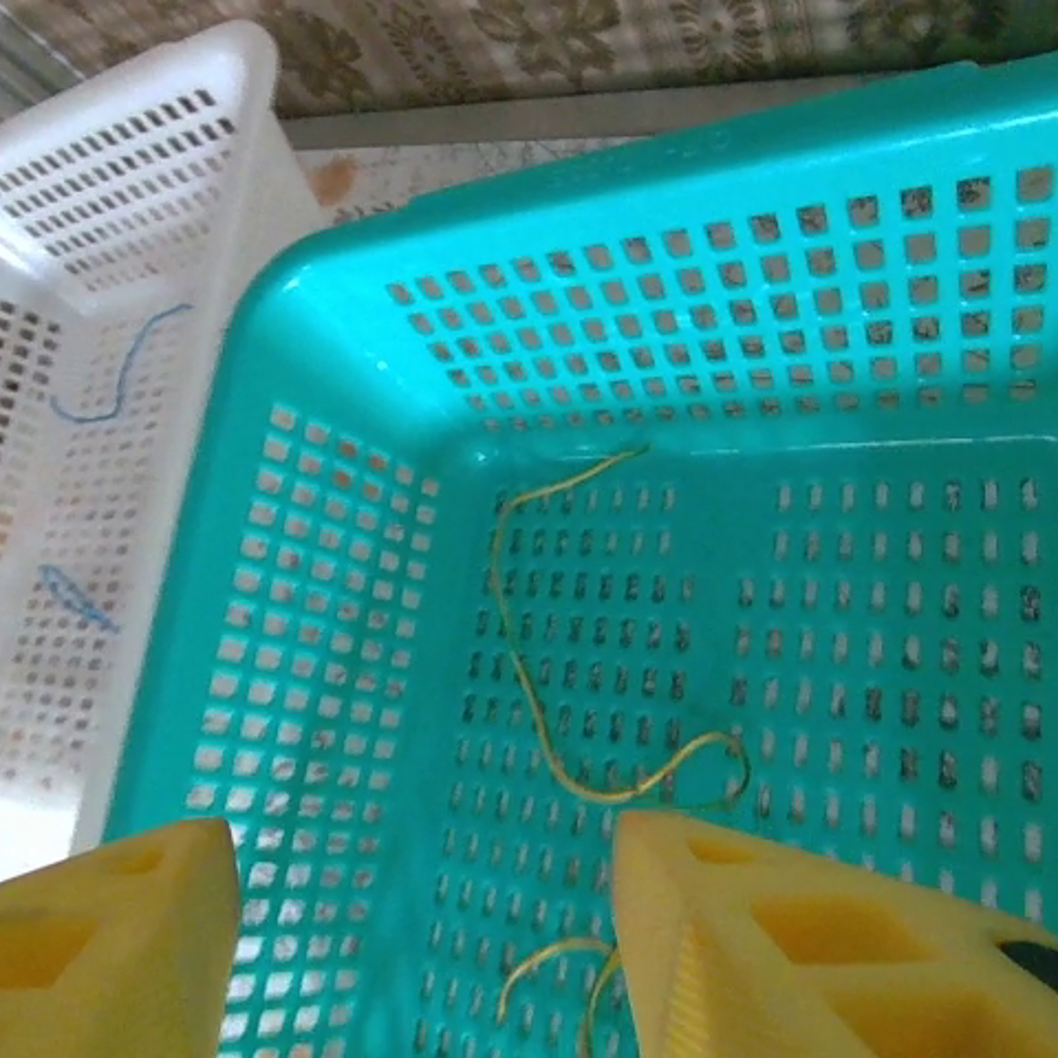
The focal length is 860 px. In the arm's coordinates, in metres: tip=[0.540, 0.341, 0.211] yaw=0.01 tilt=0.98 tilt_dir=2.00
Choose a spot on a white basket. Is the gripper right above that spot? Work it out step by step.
White basket: pixel (78, 109)
Where the gripper would land: (771, 884)
Gap right in the picture ≈ -0.212 m
Gap up in the picture ≈ 0.323 m
Picture right, in the arm's axes = (cos(yaw), sin(yaw)) = (cos(0.01), sin(0.01)) = (1.000, 0.010)
Picture up, in the arm's axes = (-sin(yaw), cos(yaw)) = (-0.010, 1.000)
Move = gap right × picture right + gap up × picture up = -0.212 × (1.000, 0.010) + 0.323 × (-0.010, 1.000) = (-0.215, 0.321) m
New position = tip + move = (0.540, 0.341) + (-0.215, 0.321) = (0.325, 0.662) m
Distance to move = √((-0.215)² + 0.321²) = 0.386 m
Lined up (within 0.02 m)? 0.386 ≥ 0.02, so no
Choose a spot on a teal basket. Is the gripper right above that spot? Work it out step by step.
Teal basket: pixel (629, 177)
Where the gripper would land: (771, 884)
Gap right in the picture ≈ 0.017 m (as if seen from straight overhead; perspective puts the point's pixel left of the landing spot)
Gap up in the picture ≈ 0.155 m
Picture right, in the arm's axes = (cos(yaw), sin(yaw)) = (cos(0.01), sin(0.01)) = (1.000, 0.010)
Picture up, in the arm's axes = (-sin(yaw), cos(yaw)) = (-0.010, 1.000)
Move = gap right × picture right + gap up × picture up = 0.017 × (1.000, 0.010) + 0.155 × (-0.010, 1.000) = (0.015, 0.155) m
New position = tip + move = (0.540, 0.341) + (0.015, 0.155) = (0.555, 0.496) m
Distance to move = √(0.015² + 0.155²) = 0.156 m
Lined up (within 0.02 m)? 0.156 ≥ 0.02, so no
